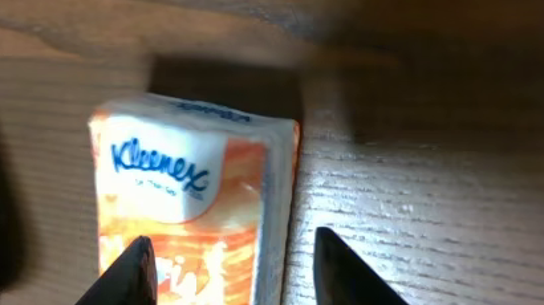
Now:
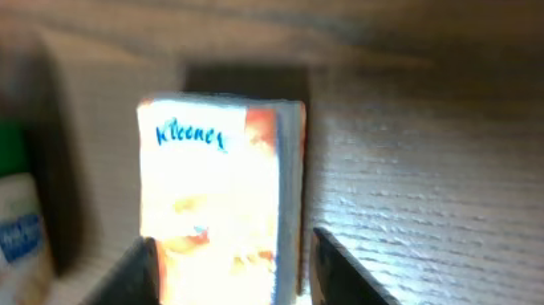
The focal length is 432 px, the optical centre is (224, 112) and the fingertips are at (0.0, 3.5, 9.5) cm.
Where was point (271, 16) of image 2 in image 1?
[209, 3]
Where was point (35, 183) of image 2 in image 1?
out of view
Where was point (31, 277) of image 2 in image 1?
out of view
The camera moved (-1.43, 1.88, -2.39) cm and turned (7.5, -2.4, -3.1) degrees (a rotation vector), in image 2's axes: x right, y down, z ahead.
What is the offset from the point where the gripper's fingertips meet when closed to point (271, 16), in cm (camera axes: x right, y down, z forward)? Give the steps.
Match in image 1: (209, 3)
Lens distortion: small
Without the rotation = (209, 3) rotated by (-7.5, 2.4, 3.1) degrees = (232, 61)
Shift in y = 61 − 16 = 45 px
Pixels from centre = 61 − 112 = -51 px
Depth = (focal length × move down − pixels from centre × move ahead) ÷ shift = (432 × 1.88 − (-51) × (-2.39)) ÷ 45 = (812.16 − 121.89) ÷ 45 = 690.27 ÷ 45 = 15.3 cm
Right of the camera = (x − centre x) × depth ÷ focal length = (271 − 224) × 15.3 ÷ 432 = 1.7 cm
Down from the camera = (y − centre y) × depth ÷ focal length = (16 − 112) × 15.3 ÷ 432 = -3.4 cm
Offset = (right, down, depth) − fingertips = (1.7, -3.4, 15.3) − (0.0, 3.5, 9.5) = (1.7, -6.9, 5.8) cm
Would closing now pinch that exact spot? no
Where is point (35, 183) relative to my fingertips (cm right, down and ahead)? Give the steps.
Match in image 1: out of view, so can't triangulate
Estimated depth ≈ 19.3 cm
Right of the camera = (x − centre x) × depth ÷ focal length = (35 − 224) × 19.3 ÷ 432 = -8.4 cm
Down from the camera = (y − centre y) × depth ÷ focal length = (183 − 112) × 19.3 ÷ 432 = 3.2 cm
Offset = (right, down, depth) − fingertips = (-8.4, 3.2, 19.3) − (0.0, 3.5, 9.5) = (-8.4, -0.3, 9.8) cm
Would closing now pinch that exact spot? no
